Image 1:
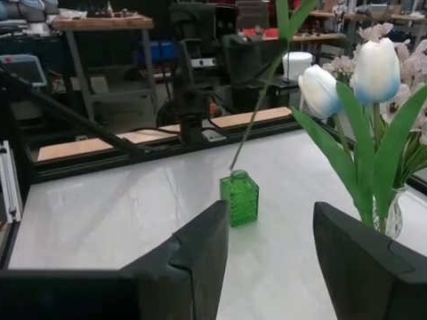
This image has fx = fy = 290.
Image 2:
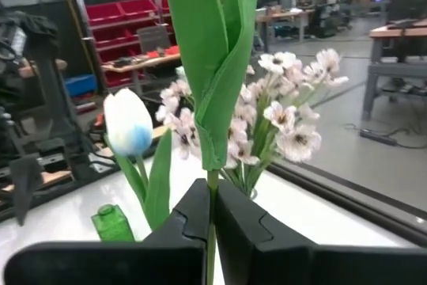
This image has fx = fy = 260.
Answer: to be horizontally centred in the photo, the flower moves right.
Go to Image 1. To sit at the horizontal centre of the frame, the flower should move left.
